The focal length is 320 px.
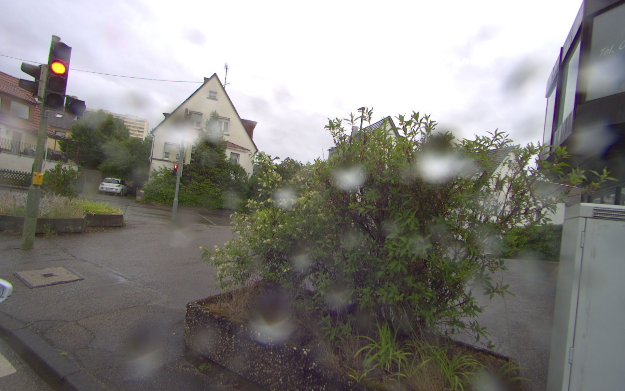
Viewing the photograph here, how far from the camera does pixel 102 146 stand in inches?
1184

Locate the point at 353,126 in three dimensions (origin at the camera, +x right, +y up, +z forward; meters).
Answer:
(0.31, 0.59, 2.56)

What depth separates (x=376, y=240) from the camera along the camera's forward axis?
2.48 metres

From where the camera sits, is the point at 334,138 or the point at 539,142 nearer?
the point at 539,142

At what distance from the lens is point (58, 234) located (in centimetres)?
679

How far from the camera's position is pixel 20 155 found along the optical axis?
959 inches

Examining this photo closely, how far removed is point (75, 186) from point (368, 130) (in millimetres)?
8607

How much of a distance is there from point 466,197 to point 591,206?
59cm

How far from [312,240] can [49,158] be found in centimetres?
3335

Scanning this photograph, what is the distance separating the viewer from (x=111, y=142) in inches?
1217

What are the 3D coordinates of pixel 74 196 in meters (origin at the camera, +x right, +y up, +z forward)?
(-6.10, 0.19, 8.19)

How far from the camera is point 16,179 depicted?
21094mm

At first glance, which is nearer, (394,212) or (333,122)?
(394,212)

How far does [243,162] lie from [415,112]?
27.1 meters

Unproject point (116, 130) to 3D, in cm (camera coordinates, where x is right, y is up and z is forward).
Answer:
(-2329, 839, 3783)

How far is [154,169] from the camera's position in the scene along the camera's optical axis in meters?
24.3

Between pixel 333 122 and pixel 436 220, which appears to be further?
pixel 333 122

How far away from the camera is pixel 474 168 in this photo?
2.27 meters

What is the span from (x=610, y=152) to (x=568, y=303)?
4.21 m

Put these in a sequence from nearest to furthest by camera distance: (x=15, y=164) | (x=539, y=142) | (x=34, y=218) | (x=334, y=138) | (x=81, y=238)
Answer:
1. (x=539, y=142)
2. (x=334, y=138)
3. (x=34, y=218)
4. (x=81, y=238)
5. (x=15, y=164)

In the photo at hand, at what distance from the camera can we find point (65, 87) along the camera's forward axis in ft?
17.8

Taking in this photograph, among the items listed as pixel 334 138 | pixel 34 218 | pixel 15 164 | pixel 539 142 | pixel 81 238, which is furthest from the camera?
pixel 15 164

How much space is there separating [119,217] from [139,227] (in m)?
0.92
